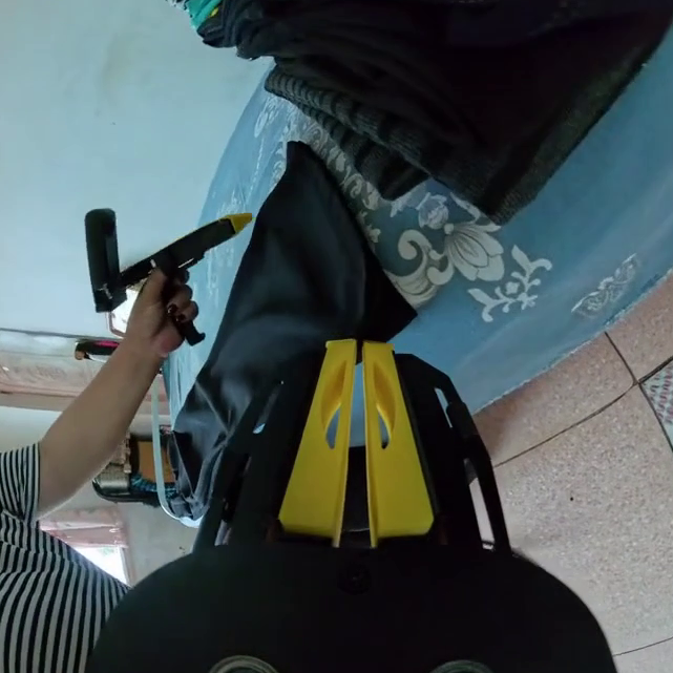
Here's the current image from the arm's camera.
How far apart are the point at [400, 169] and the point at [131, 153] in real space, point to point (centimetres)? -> 165.2 centimetres
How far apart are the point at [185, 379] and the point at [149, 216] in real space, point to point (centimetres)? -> 98.2 centimetres
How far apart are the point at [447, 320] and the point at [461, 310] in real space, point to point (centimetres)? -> 1.9 centimetres
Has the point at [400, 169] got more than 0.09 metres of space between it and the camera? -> Yes
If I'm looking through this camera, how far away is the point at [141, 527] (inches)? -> 132.6 inches
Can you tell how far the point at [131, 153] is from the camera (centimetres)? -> 113.8 centimetres
